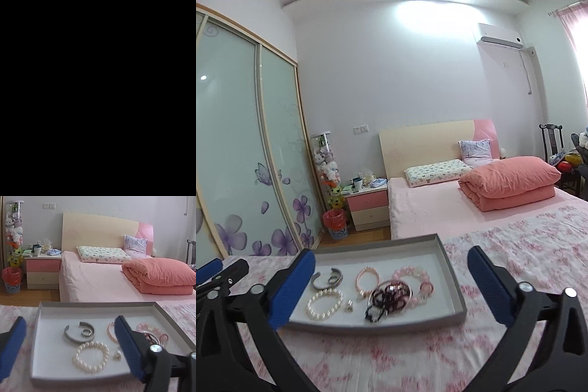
<question>Check whether the distance from the camera to the folded quilt at (160,275) is below 60 inches. Answer yes or no.</question>
<answer>Yes.</answer>
<question>depth from camera for pixel (149,243)
Answer in inches.</question>
<answer>91.6 inches.</answer>
<question>The shallow grey tray at (47,311) is how far from the camera (inches)?</question>
<answer>13.8 inches.</answer>
<question>From the camera, how far is the nightstand at (42,273) (inches)?</question>
<answer>72.0 inches.</answer>
